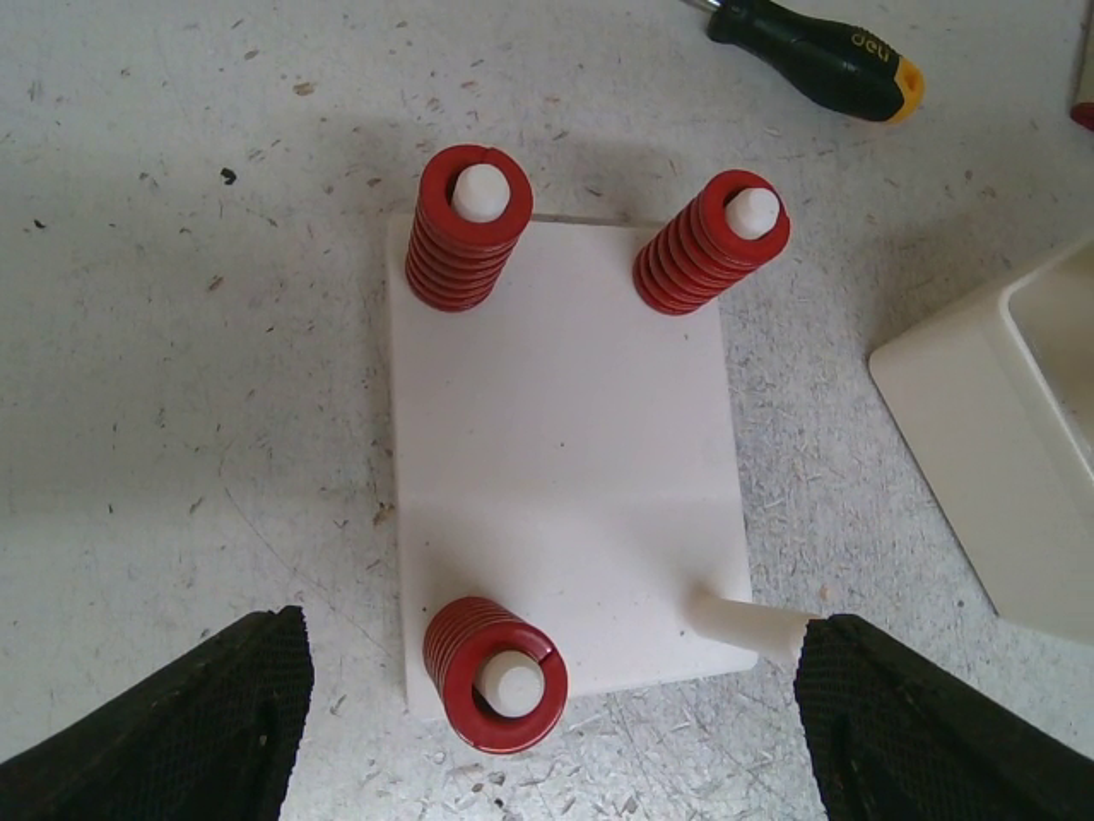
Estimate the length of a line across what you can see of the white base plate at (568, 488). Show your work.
Actual span ≈ 15.9 cm
Opposite edges: (550, 223), (582, 694)
Apparent span = √((582 - 550)² + (694 - 223)²) = 472 px
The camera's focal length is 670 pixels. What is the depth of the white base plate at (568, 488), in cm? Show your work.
Depth = focal length × actual span / apparent span = 670 × 15.9 / 472 = 22.6 cm
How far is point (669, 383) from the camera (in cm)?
23.9
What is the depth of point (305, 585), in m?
0.205
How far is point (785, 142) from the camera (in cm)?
29.2
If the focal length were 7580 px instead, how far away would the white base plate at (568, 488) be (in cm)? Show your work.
Depth = focal length × actual span / apparent span = 7580 × 15.9 / 472 = 255.3 cm
